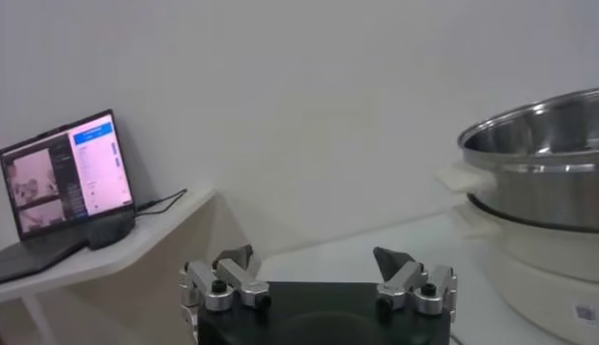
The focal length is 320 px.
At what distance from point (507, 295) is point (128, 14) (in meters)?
0.88

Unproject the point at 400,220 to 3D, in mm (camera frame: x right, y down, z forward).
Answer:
(231, 110, 723)

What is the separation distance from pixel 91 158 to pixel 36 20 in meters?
0.34

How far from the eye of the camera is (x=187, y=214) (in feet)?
2.11

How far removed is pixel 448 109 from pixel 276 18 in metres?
0.41

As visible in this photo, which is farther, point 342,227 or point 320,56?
point 342,227

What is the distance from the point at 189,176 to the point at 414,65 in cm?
57.1

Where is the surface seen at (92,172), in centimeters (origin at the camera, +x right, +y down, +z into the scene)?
(-50.0, 0.0, 76.5)

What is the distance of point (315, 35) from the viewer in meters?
0.66

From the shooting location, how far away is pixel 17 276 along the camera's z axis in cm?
52.6

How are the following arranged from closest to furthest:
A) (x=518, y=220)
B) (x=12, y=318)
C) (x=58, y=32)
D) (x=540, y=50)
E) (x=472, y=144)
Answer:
1. (x=518, y=220)
2. (x=472, y=144)
3. (x=540, y=50)
4. (x=58, y=32)
5. (x=12, y=318)

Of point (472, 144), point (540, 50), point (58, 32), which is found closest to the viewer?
point (472, 144)

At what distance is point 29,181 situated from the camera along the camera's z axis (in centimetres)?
80.4

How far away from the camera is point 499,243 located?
36.2cm

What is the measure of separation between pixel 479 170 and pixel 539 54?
16.37 inches

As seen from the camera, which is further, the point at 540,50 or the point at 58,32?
the point at 58,32

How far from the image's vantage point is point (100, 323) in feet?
3.04

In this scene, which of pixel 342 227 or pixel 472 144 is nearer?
pixel 472 144

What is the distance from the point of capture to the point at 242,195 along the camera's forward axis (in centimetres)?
77.3

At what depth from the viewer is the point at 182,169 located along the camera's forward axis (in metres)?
0.78

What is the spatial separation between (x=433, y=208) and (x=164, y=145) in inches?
25.51

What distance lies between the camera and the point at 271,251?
0.80 metres

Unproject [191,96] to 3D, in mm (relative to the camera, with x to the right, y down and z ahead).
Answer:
(-248, -175, 732)
